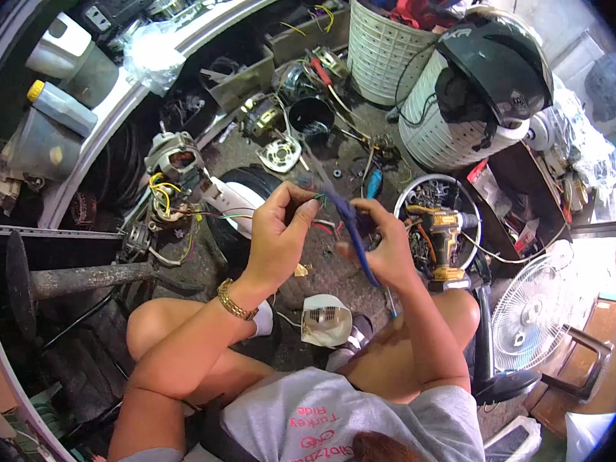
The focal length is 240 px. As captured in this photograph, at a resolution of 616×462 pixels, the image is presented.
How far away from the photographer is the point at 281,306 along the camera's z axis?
0.681 metres

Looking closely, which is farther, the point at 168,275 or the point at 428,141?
the point at 168,275

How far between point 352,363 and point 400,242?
302 mm

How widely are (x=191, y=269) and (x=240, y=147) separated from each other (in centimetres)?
44.3

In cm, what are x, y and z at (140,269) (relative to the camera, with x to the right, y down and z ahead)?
(-52.3, 12.3, 60.6)

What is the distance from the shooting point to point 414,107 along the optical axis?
0.519m

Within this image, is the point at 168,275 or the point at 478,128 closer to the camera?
the point at 478,128

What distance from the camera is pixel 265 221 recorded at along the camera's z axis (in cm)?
24.9

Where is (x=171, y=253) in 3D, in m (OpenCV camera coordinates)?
(-0.474, 0.078, 0.731)

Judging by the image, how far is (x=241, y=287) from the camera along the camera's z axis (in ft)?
0.813

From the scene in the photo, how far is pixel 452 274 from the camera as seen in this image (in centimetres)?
52.1

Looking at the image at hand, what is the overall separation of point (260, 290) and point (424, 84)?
55.8 centimetres

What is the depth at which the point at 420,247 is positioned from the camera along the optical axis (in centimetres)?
60.3

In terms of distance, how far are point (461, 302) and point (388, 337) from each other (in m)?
0.166

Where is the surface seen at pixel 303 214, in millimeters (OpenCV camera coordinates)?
(-5, -18, 261)

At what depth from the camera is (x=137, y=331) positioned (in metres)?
0.254

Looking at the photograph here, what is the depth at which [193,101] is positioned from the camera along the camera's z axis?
1.798ft

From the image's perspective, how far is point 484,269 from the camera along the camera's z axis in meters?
0.564

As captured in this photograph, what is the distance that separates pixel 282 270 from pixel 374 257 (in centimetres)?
11.7

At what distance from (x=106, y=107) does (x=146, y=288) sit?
664mm

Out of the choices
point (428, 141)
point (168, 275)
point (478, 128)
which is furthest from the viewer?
point (168, 275)

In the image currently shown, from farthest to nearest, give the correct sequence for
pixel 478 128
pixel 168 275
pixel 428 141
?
1. pixel 168 275
2. pixel 428 141
3. pixel 478 128

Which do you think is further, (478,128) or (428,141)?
(428,141)
